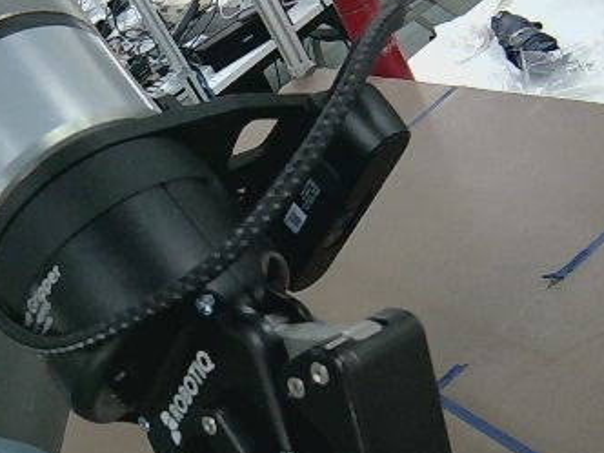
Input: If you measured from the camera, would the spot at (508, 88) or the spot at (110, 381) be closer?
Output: the spot at (110, 381)
